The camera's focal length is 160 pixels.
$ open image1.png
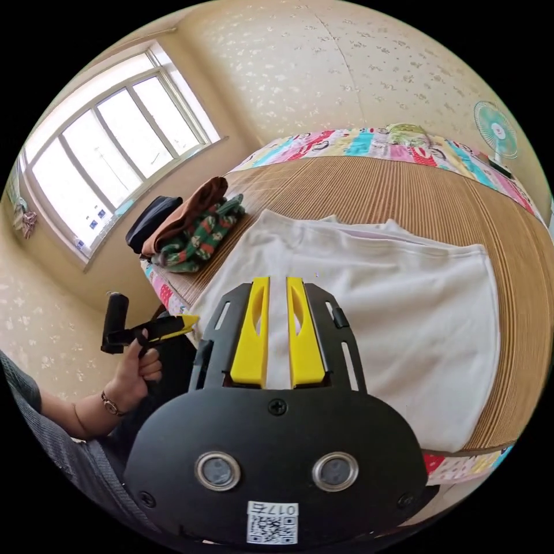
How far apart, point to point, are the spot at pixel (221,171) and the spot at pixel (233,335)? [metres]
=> 1.964 metres
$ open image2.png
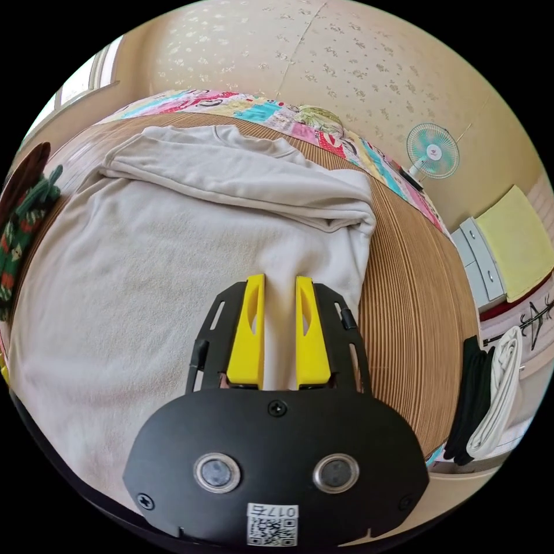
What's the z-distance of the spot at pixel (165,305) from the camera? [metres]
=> 0.128 metres
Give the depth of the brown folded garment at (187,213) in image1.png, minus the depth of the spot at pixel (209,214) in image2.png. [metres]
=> 0.219 metres
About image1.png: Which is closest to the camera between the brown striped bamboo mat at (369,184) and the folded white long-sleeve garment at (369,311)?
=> the folded white long-sleeve garment
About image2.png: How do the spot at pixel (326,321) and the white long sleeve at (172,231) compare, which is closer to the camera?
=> the spot at pixel (326,321)
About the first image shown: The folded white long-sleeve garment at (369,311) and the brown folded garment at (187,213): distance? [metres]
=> 0.498 metres
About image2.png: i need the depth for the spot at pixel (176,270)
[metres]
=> 0.144 metres
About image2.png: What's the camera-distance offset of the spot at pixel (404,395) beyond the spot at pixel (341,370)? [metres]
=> 0.111 metres
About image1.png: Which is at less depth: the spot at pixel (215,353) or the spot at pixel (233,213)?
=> the spot at pixel (215,353)
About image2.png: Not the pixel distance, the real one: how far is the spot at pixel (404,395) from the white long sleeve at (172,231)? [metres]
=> 0.406 metres
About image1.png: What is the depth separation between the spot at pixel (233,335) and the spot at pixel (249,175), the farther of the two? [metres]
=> 0.768 metres
